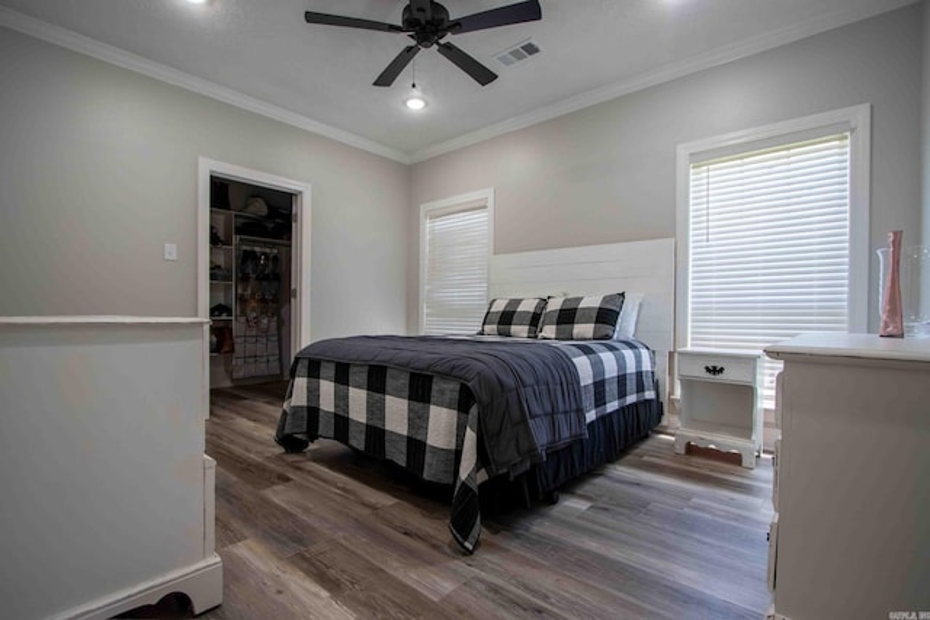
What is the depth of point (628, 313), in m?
3.152
